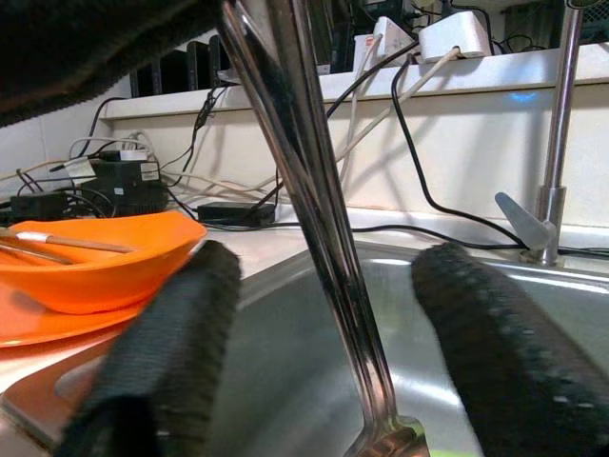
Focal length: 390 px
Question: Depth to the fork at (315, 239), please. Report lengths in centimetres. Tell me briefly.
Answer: Looks like 8.0 cm.

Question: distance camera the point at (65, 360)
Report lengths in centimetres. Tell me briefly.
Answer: Around 24.8 cm.

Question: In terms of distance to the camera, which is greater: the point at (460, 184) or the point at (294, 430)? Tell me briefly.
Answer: The point at (460, 184) is the more distant one.

